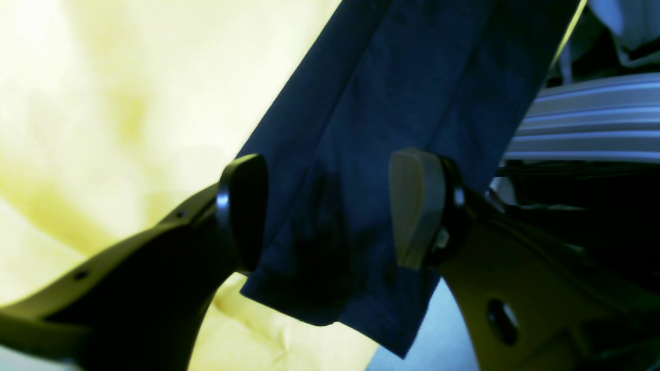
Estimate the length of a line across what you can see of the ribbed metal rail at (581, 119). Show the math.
True size ≈ 7.9 cm
Opposite edges: (581, 82), (581, 159)
Size in the image = 159 − 82 = 77 px
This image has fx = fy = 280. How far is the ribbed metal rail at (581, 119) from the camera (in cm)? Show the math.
Depth = focal length × true size / size in the image = 280 × 7.9 / 77 = 28.7 cm
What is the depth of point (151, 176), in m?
0.15
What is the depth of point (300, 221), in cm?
18.5
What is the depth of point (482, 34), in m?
0.22
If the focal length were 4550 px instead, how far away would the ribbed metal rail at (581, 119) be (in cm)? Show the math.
Depth = focal length × true size / size in the image = 4550 × 7.9 / 77 = 466.8 cm
